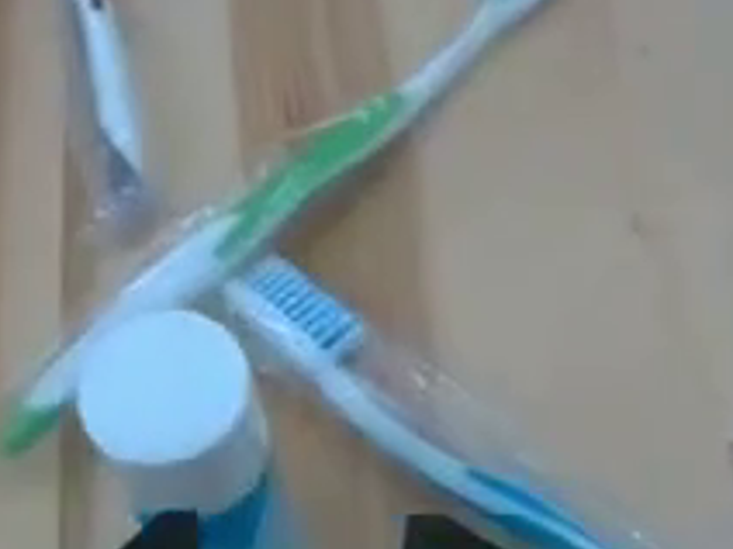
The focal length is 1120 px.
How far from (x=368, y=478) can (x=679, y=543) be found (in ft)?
0.193

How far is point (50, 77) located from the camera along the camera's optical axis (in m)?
0.285

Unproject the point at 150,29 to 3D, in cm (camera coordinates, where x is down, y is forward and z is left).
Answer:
(-6.3, 29.1, 5.7)

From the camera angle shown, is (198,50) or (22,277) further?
(198,50)

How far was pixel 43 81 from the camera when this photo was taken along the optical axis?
0.285 metres

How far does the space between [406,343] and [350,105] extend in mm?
65

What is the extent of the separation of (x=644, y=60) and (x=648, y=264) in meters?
0.054

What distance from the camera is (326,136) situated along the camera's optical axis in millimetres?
259

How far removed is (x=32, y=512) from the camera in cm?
22.5

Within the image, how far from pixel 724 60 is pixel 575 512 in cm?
11.3

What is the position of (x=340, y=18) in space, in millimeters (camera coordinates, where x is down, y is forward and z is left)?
(-63, 286, 8)

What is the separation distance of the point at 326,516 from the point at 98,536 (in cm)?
4.7

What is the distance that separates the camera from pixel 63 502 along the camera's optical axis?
226 mm

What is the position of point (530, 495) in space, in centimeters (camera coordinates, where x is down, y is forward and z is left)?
(4.2, 21.3, -3.0)

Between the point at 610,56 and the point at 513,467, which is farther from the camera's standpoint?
the point at 610,56

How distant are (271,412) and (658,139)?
0.105 metres

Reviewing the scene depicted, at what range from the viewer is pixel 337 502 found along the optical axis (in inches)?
8.74

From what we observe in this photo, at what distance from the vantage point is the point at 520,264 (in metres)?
0.247

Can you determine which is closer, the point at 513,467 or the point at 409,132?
the point at 513,467

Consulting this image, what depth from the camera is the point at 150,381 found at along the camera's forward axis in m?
0.139

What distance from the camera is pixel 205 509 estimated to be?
14.4 cm

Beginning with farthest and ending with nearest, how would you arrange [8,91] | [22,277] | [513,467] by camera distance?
[8,91], [22,277], [513,467]

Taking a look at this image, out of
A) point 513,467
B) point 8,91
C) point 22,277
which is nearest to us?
point 513,467
